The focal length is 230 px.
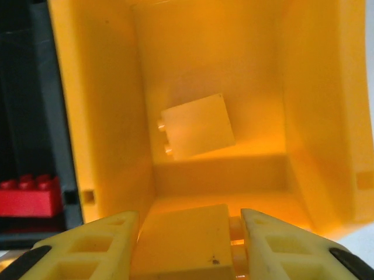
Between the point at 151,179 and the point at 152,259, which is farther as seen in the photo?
the point at 151,179

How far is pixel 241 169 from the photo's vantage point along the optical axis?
0.17m

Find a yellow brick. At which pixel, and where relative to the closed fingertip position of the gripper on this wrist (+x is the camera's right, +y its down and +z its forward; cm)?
[184, 242], offset (-0.2, 0.2, -1.5)

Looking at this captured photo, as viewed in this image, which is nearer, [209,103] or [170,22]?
[209,103]

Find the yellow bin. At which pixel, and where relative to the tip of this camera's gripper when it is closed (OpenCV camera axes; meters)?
[99,105], offset (-0.042, -0.050, 0.014)

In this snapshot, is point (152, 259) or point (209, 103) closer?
point (152, 259)

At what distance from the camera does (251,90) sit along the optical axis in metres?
0.16

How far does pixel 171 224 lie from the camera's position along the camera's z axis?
89 millimetres

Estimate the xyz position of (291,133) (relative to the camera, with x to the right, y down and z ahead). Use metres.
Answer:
(0.069, -0.004, 0.149)

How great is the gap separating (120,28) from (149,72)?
3.6 cm

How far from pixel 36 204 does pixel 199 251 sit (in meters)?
0.14

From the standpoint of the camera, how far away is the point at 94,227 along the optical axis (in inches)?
2.95

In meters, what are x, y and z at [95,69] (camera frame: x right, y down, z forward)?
(-0.042, -0.033, 0.106)

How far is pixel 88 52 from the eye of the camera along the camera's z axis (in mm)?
101

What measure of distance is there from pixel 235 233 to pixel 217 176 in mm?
89

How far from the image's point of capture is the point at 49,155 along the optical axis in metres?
0.19

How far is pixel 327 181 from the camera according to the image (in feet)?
0.36

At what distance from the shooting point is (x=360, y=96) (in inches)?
3.30

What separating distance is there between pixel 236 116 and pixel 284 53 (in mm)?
50
